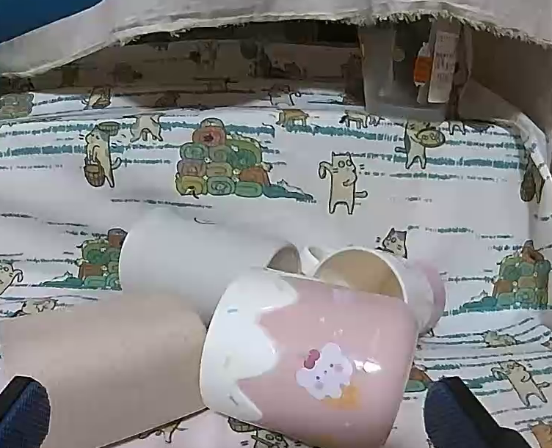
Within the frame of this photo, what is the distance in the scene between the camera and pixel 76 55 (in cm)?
37.3

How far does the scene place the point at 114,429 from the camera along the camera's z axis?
0.201 metres

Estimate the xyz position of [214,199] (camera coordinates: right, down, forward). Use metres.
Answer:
(-0.050, -0.020, 0.364)

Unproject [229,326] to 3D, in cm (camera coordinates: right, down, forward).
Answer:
(-2.1, 4.7, 20.3)

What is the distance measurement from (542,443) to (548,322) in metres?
0.177

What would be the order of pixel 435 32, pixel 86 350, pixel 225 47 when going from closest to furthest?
1. pixel 86 350
2. pixel 435 32
3. pixel 225 47

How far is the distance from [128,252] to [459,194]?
0.282m

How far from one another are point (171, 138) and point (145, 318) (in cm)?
17.8

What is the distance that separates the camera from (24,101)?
16.68 inches

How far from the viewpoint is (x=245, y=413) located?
0.205 m

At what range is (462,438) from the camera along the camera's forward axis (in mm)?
86

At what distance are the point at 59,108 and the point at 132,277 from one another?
222 millimetres

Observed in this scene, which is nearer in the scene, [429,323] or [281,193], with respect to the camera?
[429,323]

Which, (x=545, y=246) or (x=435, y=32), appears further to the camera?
(x=545, y=246)

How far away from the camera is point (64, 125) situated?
342 millimetres

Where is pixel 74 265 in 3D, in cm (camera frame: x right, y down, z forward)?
(-18.5, 3.7, 38.6)

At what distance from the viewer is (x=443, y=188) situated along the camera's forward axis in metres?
0.377

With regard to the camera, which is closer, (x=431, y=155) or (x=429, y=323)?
(x=429, y=323)

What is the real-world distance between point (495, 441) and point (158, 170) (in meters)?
0.322

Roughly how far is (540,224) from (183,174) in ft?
1.075

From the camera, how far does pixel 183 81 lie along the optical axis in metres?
0.459

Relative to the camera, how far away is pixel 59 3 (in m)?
0.345

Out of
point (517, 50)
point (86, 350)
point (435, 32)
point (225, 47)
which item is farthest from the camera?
point (225, 47)
